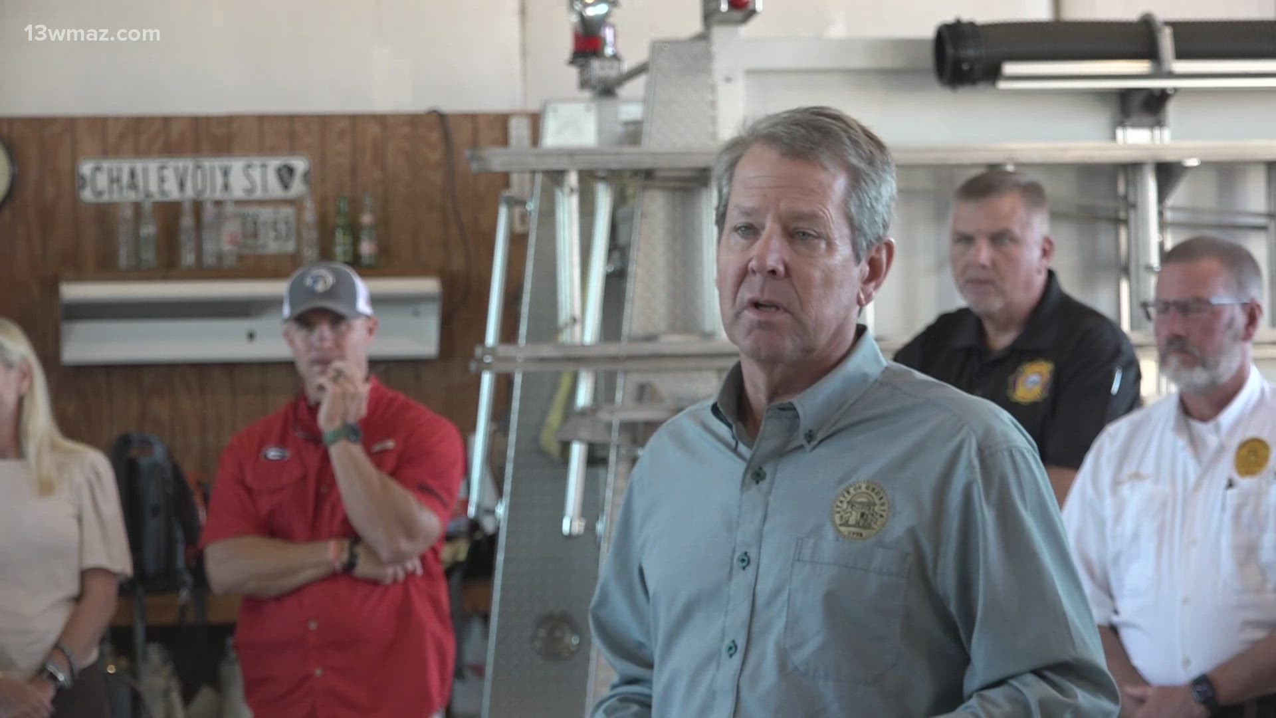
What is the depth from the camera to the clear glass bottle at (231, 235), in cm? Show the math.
Edge pixels: (231, 201), (231, 268)
True size across the line of sight ≈ 33.7 cm
Size in the image = 268 - 201 = 67 px
Focal length ≈ 1530 px
Distance from the camera = focal length * true size / size in the image = 1530 * 33.7 / 67 = 769.6 cm
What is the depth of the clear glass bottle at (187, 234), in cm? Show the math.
Edge pixels: (188, 200), (187, 268)
True size across the line of sight ≈ 34.2 cm
Size in the image = sqrt((188 - 187)^2 + (268 - 200)^2) = 68 px
Distance from the camera = focal length * true size / size in the image = 1530 * 34.2 / 68 = 769.5 cm
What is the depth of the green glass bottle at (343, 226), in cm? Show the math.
Edge pixels: (343, 197), (343, 263)
True size across the line of sight ≈ 33.4 cm
Size in the image = 263 - 197 = 66 px
Distance from the camera = focal length * true size / size in the image = 1530 * 33.4 / 66 = 774.3 cm
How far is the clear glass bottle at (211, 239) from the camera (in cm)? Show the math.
Edge pixels: (209, 201), (210, 268)
True size across the line of sight ≈ 33.7 cm
Size in the image = sqrt((210 - 209)^2 + (268 - 201)^2) = 67 px
Distance from the camera = focal length * true size / size in the image = 1530 * 33.7 / 67 = 769.6 cm
